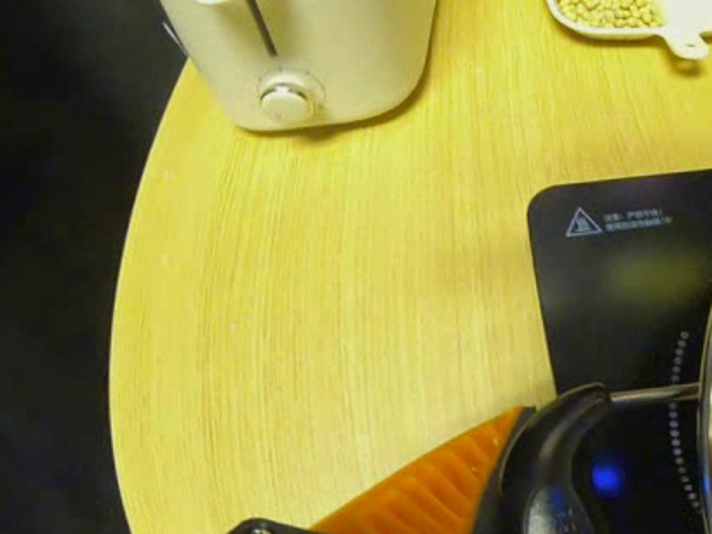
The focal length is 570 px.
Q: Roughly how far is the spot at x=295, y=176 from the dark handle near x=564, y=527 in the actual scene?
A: 9.2 inches
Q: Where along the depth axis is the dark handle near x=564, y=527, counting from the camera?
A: 3.8 inches
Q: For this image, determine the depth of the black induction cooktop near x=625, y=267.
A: 7.2 inches
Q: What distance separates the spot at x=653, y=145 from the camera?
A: 9.4 inches
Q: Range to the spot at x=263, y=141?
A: 12.1 inches
